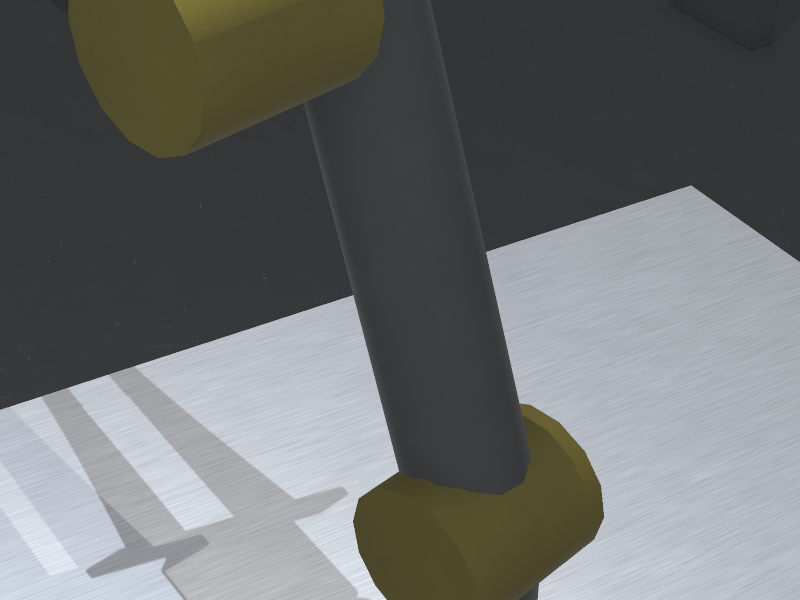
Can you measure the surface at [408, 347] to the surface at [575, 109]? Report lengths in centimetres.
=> About 203.0 cm, straight-line.
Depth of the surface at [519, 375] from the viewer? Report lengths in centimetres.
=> Depth: 86.5 cm.
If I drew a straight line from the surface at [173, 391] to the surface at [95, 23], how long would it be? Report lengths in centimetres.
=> roughly 44.5 cm
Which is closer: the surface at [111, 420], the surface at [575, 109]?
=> It looks like the surface at [111, 420] is nearer.
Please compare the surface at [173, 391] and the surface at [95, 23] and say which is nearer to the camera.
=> The surface at [95, 23] is nearer the lens.
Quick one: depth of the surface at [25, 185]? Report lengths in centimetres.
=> I'd estimate 227.3 cm.
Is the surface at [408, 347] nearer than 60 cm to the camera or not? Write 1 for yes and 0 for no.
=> 1
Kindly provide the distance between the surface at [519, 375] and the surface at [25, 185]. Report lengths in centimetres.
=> Just about 156.2 cm.
